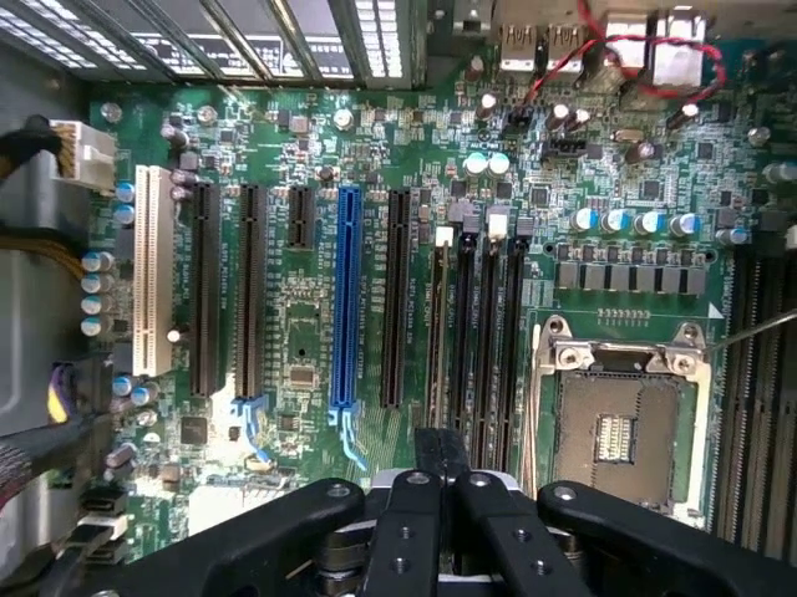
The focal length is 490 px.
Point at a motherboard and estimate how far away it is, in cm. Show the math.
Position in the image: (333, 273)
Opposite edges: (88, 314), (733, 280)
Span in the image = sqrt((733 - 88)^2 + (314 - 280)^2) = 646 px
Real span ≈ 27.0 cm
Distance = focal length * real span / span in the image = 490 * 27.0 / 646 = 20.5 cm
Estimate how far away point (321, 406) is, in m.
0.211
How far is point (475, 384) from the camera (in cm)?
20.7
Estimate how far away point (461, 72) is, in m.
0.201
